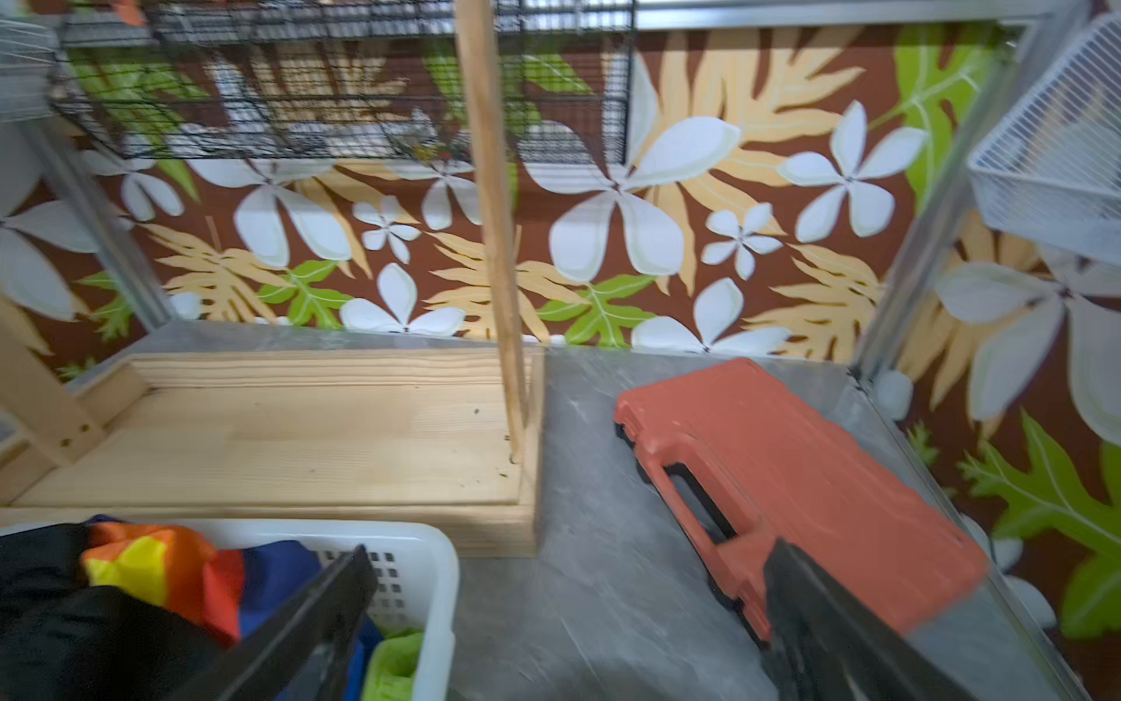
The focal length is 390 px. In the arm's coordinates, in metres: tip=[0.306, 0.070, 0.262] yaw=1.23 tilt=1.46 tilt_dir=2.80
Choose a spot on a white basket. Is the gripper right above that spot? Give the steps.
White basket: pixel (410, 551)
Spot straight below the gripper: below the image
Gap right in the image ≈ -0.110 m
Gap up in the image ≈ 0.100 m
Image right, in the arm's axes = (cos(yaw), sin(yaw)) = (cos(1.23), sin(1.23)) = (0.334, 0.942)
Image up, in the arm's axes = (-sin(yaw), cos(yaw)) = (-0.942, 0.334)
Move = gap right × image right + gap up × image up = -0.110 × (0.334, 0.942) + 0.100 × (-0.942, 0.334) = (-0.131, -0.070) m
New position = tip + move = (0.306, 0.070) + (-0.131, -0.070) = (0.175, 0.000) m
Distance to move = √((-0.131)² + (-0.070)²) = 0.149 m
Lined up (within 0.02 m)? 0.149 ≥ 0.02, so no
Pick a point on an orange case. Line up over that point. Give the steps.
Orange case: pixel (788, 475)
Spot straight below the gripper: below the image
Gap right in the image ≈ 0.193 m
Gap up in the image ≈ 0.186 m
Image right, in the arm's axes = (cos(yaw), sin(yaw)) = (cos(1.23), sin(1.23)) = (0.334, 0.942)
Image up, in the arm's axes = (-sin(yaw), cos(yaw)) = (-0.942, 0.334)
Move = gap right × image right + gap up × image up = 0.193 × (0.334, 0.942) + 0.186 × (-0.942, 0.334) = (-0.111, 0.244) m
New position = tip + move = (0.306, 0.070) + (-0.111, 0.244) = (0.195, 0.314) m
Distance to move = √((-0.111)² + 0.244²) = 0.268 m
Lined up before the move (within 0.02 m)? 0.268 ≥ 0.02, so no
